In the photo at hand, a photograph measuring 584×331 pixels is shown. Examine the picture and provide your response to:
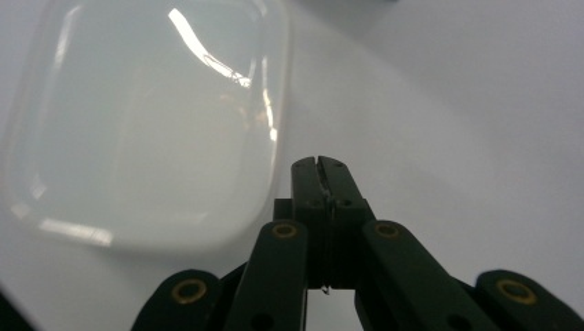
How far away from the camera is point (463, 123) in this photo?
0.190m

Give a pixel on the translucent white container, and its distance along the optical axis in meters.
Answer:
(148, 120), 0.196 meters

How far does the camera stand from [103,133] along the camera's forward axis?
19.5 cm

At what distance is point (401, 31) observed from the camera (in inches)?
8.04

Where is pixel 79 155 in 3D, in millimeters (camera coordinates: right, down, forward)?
(-138, -6, 193)

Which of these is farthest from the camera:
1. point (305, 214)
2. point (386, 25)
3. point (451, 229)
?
point (386, 25)

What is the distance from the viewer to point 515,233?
0.174m

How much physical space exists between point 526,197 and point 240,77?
19.4cm

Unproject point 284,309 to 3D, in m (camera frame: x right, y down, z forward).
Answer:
(-0.001, 0.024, 0.049)

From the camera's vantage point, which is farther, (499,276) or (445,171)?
(445,171)

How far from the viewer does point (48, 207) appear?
18.7 cm

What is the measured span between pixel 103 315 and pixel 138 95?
0.448ft

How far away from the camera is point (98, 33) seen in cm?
21.0

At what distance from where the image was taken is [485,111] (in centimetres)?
19.1

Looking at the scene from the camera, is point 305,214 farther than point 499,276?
Yes

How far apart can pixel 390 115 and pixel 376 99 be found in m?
0.013

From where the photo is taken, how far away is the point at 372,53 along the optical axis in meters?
0.201

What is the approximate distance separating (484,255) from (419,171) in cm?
6.0
